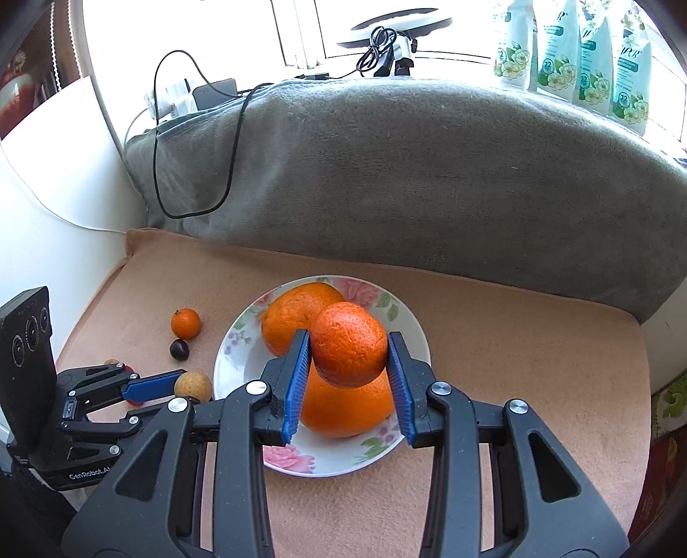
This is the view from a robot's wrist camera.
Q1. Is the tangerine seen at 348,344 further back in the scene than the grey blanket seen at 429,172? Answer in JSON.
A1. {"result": false}

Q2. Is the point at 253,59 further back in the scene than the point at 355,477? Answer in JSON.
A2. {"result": true}

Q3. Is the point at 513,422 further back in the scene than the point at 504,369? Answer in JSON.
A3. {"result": false}

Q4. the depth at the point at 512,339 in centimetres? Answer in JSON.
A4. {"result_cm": 20.1}

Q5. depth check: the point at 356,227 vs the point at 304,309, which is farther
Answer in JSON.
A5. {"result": "point at 356,227"}

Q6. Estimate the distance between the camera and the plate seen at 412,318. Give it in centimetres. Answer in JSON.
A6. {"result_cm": 21.0}

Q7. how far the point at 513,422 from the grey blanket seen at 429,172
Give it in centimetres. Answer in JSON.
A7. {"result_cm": 16.6}

